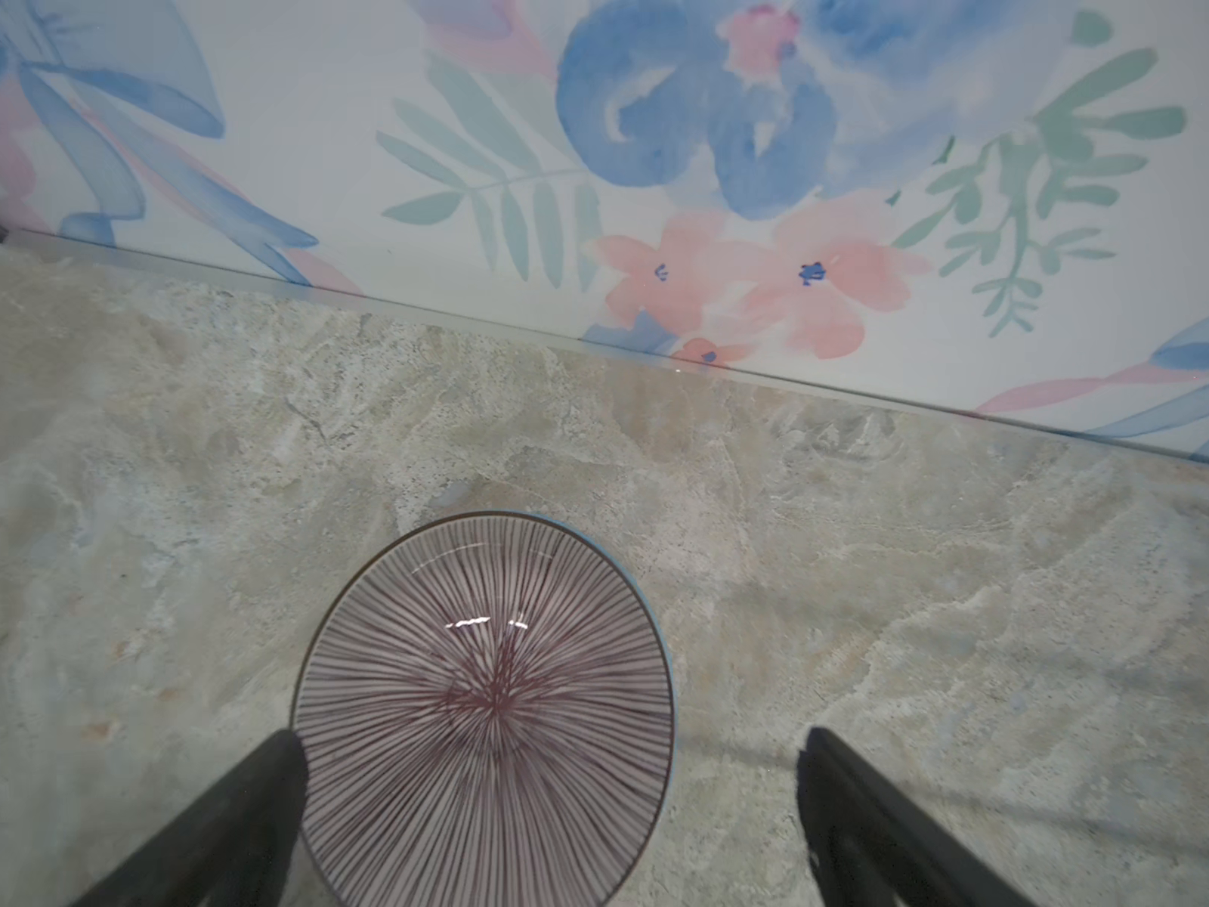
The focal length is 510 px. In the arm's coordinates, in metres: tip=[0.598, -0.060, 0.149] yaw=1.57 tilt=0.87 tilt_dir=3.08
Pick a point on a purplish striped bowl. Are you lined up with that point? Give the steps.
Purplish striped bowl: at (482, 707)
Spot straight below the gripper: (529, 730)
Gap right in the image ~ -0.017 m
Gap up in the image ~ 0.008 m
Image right, in the arm's axes = (cos(yaw), sin(yaw)) = (cos(1.57), sin(1.57)) = (0.001, 1.000)
Image up, in the arm's axes = (-sin(yaw), cos(yaw)) = (-1.000, 0.001)
Move = gap right * image right + gap up * image up = -0.017 * (0.001, 1.000) + 0.008 * (-1.000, 0.001) = (-0.008, -0.017) m
Target = tip + move = (0.598, -0.060) + (-0.008, -0.017) = (0.590, -0.077) m
Length of the move = sqrt((-0.008)**2 + (-0.017)**2) = 0.019 m
Lined up (within 0.02 m)? 0.019 < 0.02, so yes
